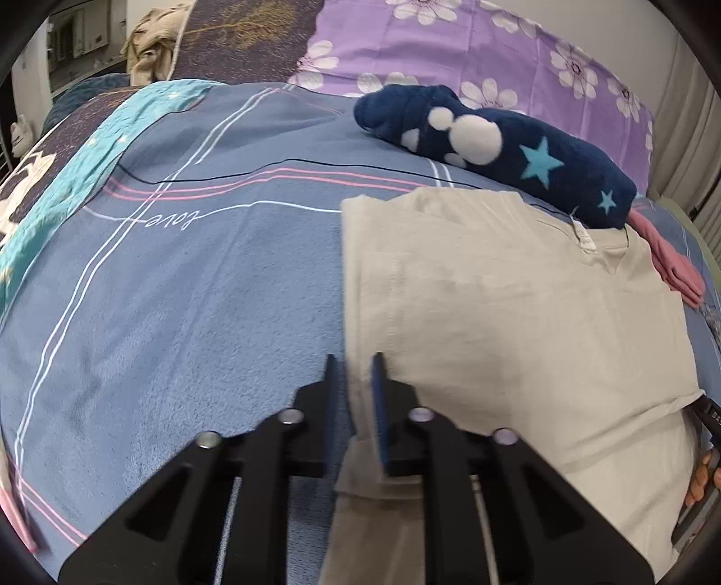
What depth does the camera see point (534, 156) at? ~0.231m.
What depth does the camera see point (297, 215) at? ~0.193m.
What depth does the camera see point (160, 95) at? ~0.304m.
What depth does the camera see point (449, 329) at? ~0.134m.
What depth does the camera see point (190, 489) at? ~0.046m.
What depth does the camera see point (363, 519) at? ~0.083m.
